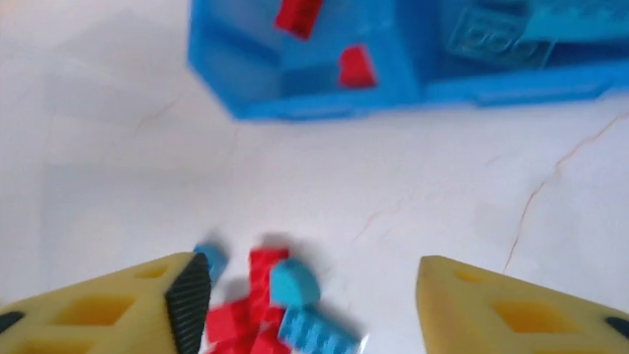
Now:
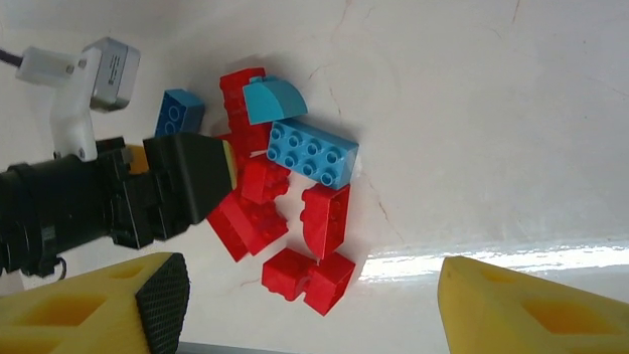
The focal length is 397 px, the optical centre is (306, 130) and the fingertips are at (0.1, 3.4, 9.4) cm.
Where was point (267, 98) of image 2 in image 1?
[289, 283]
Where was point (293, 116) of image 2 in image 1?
[308, 303]
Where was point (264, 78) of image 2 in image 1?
[287, 263]
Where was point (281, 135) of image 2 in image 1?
[295, 319]
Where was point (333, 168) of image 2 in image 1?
out of view
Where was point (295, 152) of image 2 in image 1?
[305, 338]
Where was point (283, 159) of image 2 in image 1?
[293, 341]
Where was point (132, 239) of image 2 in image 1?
out of view
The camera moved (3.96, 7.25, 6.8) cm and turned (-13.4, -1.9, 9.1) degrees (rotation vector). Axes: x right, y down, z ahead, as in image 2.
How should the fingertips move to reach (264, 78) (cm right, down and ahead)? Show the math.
In image 1: (287, 263)
Lens distortion: small
With the camera's turn undone = (287, 263) rotated by (13.4, 1.9, -9.1) degrees = (314, 166)
Parallax in y = 166 - 78 = 88 px
Pixels from centre = 166 - 130 = 36 px
Depth = (focal length · move down - pixels from centre · move ahead) / parallax = (397 · 7.25 - 36 · 6.8) / 88 = (2878.25 - 244.8) / 88 = 2633.45 / 88 = 29.9 cm
Right of the camera = (x - centre x) · depth / focal length = (264 - 306) · 29.9 / 397 = -3.2 cm
Down from the camera = (y - centre y) · depth / focal length = (78 - 130) · 29.9 / 397 = -3.9 cm
Offset = (right, down, depth) - fingertips = (-3.2, -3.9, 29.9) - (0.1, 3.4, 9.4) = (-3.3, -7.3, 20.5) cm
Between the fingers? no
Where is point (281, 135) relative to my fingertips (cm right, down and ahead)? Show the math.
In image 1: (295, 319)
Lens distortion: small
With the camera's turn undone = (295, 319) rotated by (13.4, 1.9, -9.1) degrees = (329, 214)
Parallax in y = 214 - 135 = 79 px
Pixels from centre = 214 - 130 = 84 px
Depth = (focal length · move down - pixels from centre · move ahead) / parallax = (397 · 7.25 - 84 · 6.8) / 79 = (2878.25 - 571.2) / 79 = 2307.05 / 79 = 29.2 cm
Right of the camera = (x - centre x) · depth / focal length = (281 - 306) · 29.2 / 397 = -1.8 cm
Down from the camera = (y - centre y) · depth / focal length = (135 - 130) · 29.2 / 397 = 0.4 cm
Offset = (right, down, depth) - fingertips = (-1.8, 0.4, 29.2) - (0.1, 3.4, 9.4) = (-1.9, -3.0, 19.8) cm
Between the fingers? no
